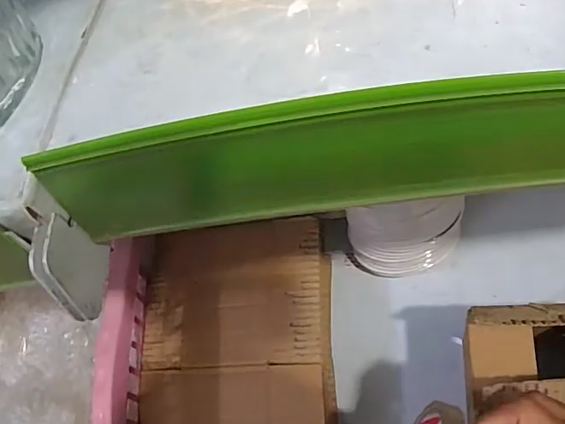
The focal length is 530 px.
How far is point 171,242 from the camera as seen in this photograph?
47.5cm

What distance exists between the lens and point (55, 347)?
460mm

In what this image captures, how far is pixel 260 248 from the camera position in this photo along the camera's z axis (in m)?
0.45

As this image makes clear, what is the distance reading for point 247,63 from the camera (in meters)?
0.14

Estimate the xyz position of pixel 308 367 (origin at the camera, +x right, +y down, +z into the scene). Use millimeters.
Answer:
(17, 117, 388)

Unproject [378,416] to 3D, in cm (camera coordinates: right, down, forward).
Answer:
(7.6, 17.5, 41.9)

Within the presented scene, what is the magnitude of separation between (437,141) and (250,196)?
5.3cm

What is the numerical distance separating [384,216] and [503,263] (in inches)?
4.98

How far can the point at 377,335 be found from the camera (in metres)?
0.46

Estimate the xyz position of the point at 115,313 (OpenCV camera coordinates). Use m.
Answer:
(-0.129, 0.073, 0.378)

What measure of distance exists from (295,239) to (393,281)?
0.10 m

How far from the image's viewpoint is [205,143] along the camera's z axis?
13.7 cm

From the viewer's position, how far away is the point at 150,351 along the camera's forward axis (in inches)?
17.08

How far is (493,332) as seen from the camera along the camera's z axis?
1.012ft

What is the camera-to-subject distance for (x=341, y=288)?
48.9 centimetres
